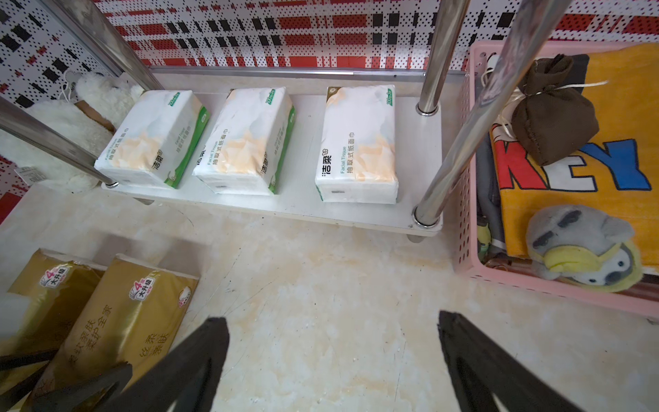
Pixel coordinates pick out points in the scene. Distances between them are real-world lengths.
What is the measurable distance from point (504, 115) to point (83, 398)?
1.782ft

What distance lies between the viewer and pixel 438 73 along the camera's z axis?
0.286 m

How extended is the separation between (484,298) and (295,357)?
24.5 centimetres

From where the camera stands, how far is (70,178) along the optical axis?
39.7cm

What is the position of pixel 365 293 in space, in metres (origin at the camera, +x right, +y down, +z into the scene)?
(0.045, 0.113, 0.308)

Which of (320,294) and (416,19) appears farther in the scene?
(416,19)

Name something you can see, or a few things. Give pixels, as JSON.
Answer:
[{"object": "pink crate", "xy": [466, 178]}]

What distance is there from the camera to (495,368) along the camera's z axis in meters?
0.065

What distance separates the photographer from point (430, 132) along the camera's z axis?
32.1 cm

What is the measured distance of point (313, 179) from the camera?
1.027 feet

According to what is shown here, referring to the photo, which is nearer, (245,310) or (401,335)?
(401,335)

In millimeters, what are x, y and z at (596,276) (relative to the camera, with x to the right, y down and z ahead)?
(225, 59, 195)

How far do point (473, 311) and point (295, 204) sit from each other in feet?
0.831

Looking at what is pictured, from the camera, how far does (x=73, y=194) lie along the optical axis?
0.452 metres

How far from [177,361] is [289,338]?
0.257 m

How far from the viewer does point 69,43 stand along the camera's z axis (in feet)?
1.813

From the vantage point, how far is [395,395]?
259 millimetres

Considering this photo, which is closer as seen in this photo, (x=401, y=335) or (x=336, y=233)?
(x=401, y=335)
